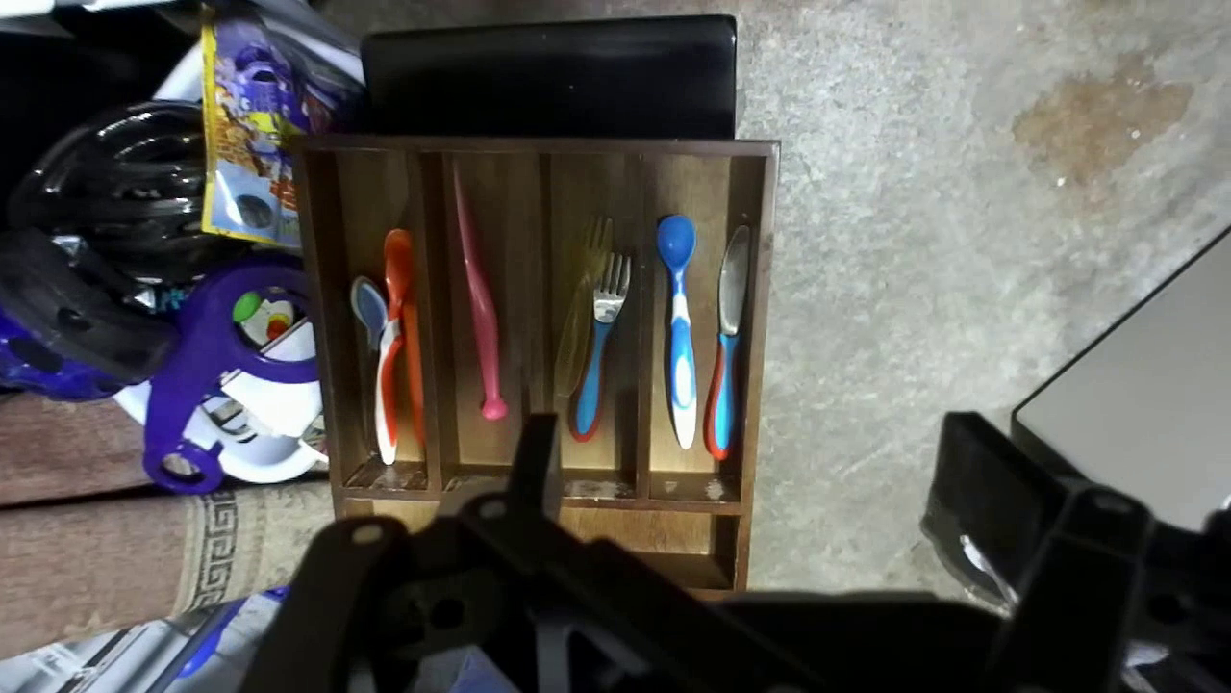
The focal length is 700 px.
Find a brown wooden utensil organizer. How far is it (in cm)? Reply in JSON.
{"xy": [660, 499], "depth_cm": 48.7}
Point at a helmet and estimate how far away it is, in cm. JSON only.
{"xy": [109, 193], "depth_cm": 78.1}
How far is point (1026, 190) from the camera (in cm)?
109.0
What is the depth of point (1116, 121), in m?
1.054
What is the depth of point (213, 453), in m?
1.013
